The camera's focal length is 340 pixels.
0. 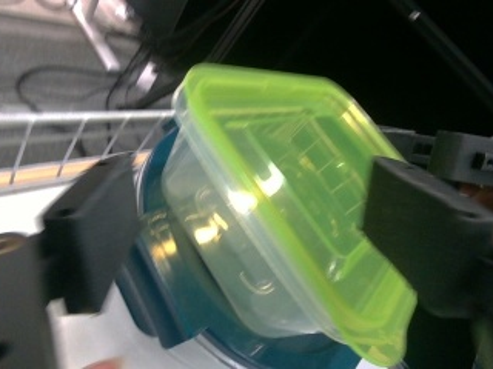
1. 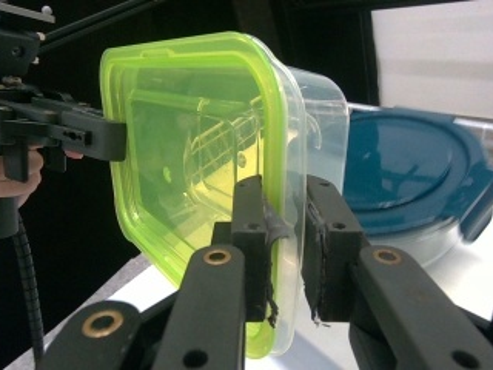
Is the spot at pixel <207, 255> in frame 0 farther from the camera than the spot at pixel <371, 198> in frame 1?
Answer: nope
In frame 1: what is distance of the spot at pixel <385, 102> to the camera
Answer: 1.841 m
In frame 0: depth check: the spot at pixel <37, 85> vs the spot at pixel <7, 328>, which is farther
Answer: the spot at pixel <37, 85>
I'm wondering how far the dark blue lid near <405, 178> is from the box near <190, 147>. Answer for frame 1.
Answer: 0.140 m
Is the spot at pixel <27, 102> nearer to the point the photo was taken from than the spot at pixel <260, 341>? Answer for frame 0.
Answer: nope
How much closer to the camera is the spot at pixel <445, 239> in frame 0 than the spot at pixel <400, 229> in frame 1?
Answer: 0.113 m
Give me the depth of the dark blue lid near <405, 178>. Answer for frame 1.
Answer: 0.217 m
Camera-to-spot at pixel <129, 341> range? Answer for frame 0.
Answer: 0.168 m
